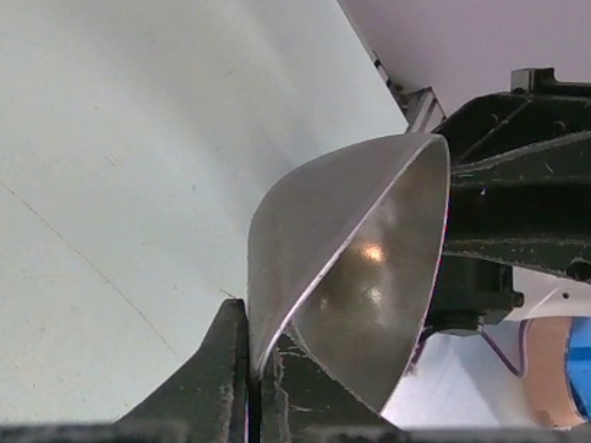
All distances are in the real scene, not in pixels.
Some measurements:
<question>How far is the spot at (467, 87) away from the spot at (20, 263)? Answer in a sentence.</question>
<answer>They're about 59.6cm apart.</answer>
<question>Is the spot at (467, 87) nearer to the camera than the spot at (581, 241), or the other way round? Answer in a sentence.</question>
<answer>It looks like the spot at (581, 241) is nearer.</answer>
<question>What is the distance between the spot at (464, 113) and the spot at (231, 16), measured point to point? Tell me briefly.</question>
<answer>approx 34.5cm</answer>
